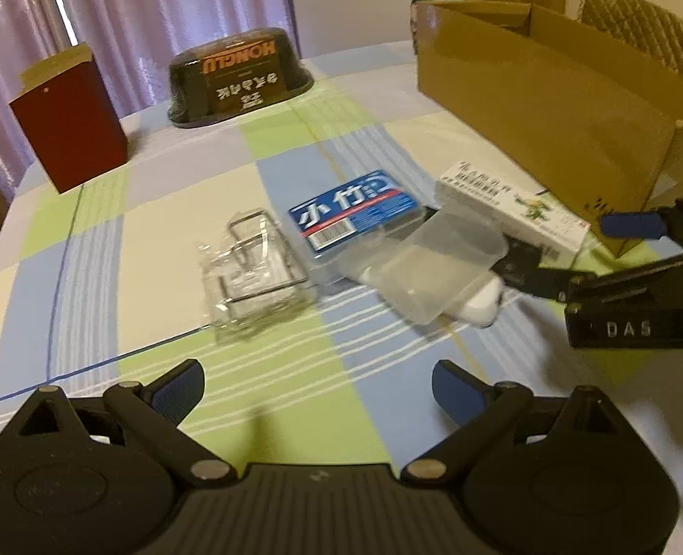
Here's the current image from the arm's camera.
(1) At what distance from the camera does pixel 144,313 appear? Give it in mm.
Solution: around 243 mm
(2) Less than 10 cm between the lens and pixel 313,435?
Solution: no
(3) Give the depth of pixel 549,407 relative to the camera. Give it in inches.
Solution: around 3.3 in
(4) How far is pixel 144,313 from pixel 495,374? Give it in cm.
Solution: around 24.0 cm
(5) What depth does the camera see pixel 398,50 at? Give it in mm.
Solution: around 554 mm
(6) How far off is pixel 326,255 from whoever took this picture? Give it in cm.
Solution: around 21.9 cm
